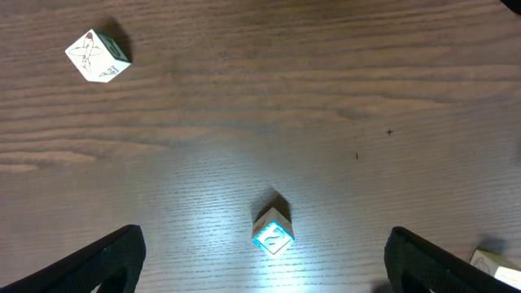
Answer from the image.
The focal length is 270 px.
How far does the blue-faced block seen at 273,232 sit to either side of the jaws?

right by 1.0 centimetres

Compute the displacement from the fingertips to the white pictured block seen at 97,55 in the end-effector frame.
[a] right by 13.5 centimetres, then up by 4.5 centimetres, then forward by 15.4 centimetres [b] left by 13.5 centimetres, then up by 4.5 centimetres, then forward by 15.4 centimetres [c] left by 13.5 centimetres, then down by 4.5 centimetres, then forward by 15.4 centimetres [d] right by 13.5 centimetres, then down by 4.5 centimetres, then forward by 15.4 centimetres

[b]

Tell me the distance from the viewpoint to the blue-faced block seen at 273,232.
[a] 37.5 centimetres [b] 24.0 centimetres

[b]

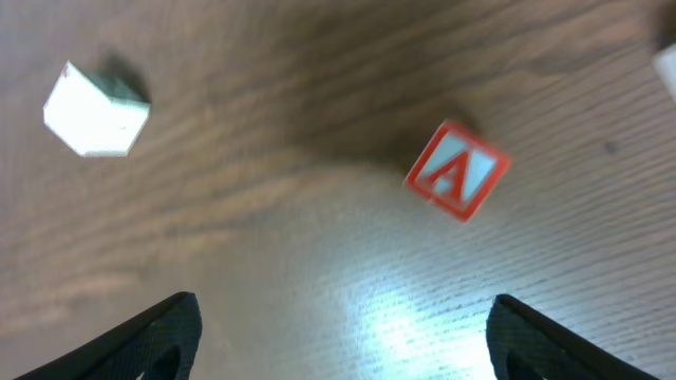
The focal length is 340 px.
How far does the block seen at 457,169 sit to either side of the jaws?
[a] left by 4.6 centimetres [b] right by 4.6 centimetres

[b]

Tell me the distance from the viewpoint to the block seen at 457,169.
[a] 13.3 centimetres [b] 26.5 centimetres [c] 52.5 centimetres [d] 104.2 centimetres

[a]

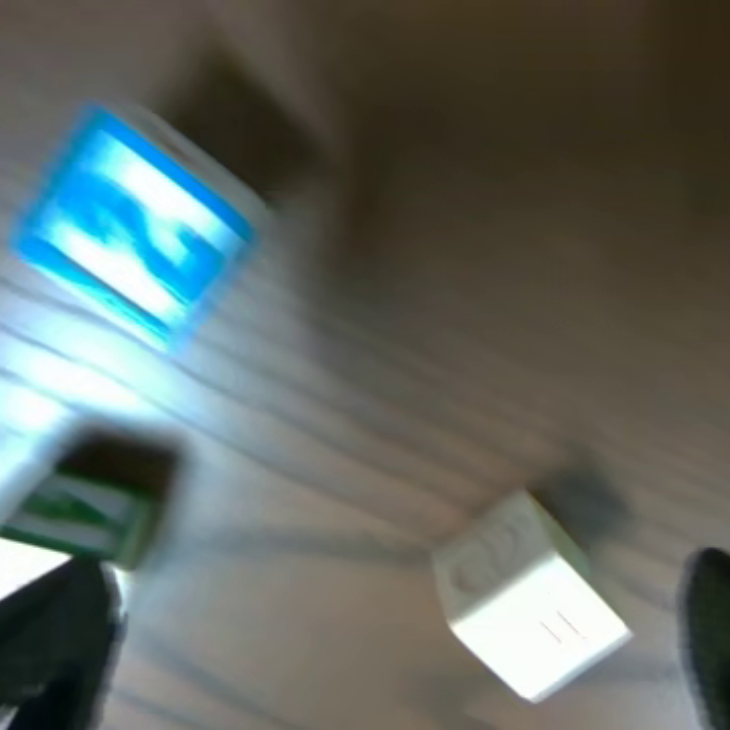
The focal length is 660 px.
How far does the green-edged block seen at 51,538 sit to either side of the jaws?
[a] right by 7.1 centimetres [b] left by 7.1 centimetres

[b]

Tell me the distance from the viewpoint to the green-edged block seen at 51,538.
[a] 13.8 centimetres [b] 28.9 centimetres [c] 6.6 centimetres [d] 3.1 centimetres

[a]

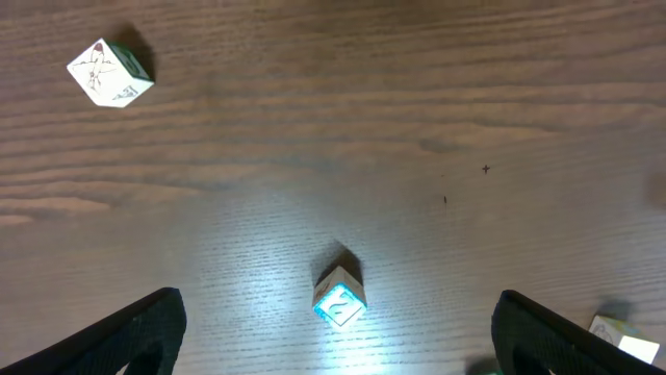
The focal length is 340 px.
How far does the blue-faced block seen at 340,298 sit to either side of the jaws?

right by 0.4 centimetres

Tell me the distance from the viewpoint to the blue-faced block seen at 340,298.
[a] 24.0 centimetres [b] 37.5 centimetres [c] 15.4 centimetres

[a]

